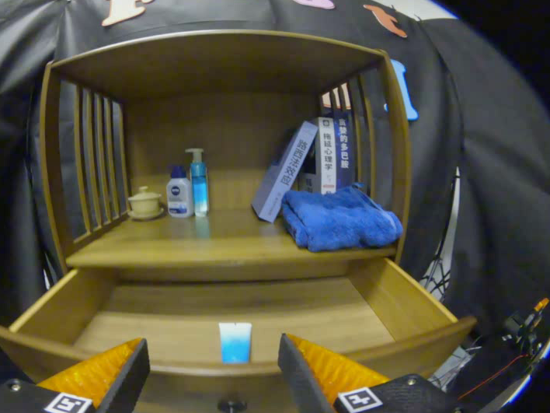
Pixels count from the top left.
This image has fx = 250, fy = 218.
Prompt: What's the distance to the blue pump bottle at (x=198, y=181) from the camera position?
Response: 0.601 m

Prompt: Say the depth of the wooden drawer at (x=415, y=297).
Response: 0.301 m

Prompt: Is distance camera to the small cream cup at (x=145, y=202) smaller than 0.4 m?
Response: nope

